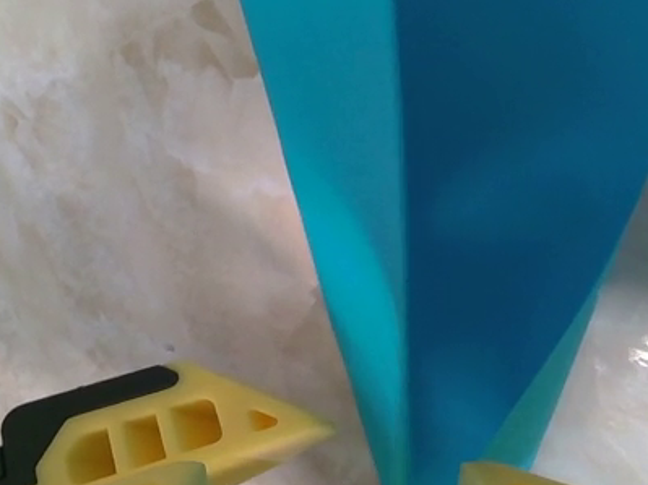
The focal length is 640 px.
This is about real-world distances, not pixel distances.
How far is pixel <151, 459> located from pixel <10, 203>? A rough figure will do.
Close to 7 inches.

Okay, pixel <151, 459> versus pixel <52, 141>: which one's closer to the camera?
The closer one is pixel <151, 459>.

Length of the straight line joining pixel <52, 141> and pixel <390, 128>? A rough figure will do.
They're about 6 inches apart.

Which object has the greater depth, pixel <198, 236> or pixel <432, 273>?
Pixel <198, 236> is further away.

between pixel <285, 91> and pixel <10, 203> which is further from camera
Pixel <10, 203> is the more distant one.

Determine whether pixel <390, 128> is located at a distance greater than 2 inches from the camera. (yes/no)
yes

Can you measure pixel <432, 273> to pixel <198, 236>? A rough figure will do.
Close to 3 inches.

